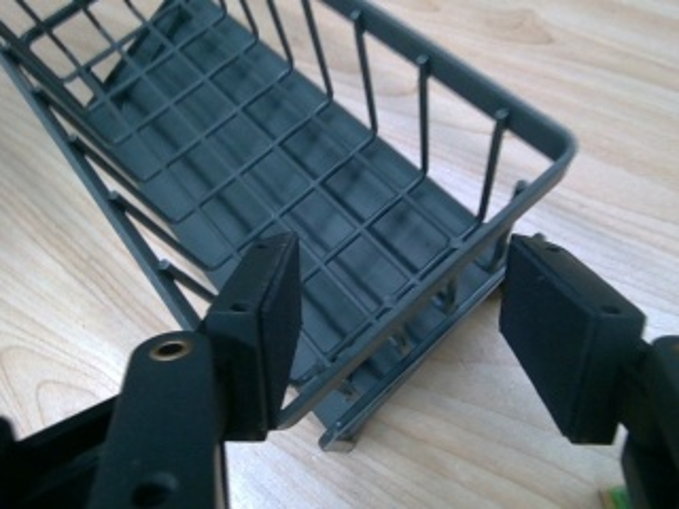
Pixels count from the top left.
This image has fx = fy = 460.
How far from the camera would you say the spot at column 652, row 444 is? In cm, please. 6.4 centimetres
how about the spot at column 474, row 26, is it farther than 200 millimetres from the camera yes
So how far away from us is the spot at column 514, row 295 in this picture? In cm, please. 9.5 centimetres
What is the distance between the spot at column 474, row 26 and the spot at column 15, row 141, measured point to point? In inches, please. 11.0 inches
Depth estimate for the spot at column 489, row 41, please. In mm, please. 247 millimetres
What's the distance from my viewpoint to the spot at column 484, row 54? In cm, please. 24.4 centimetres
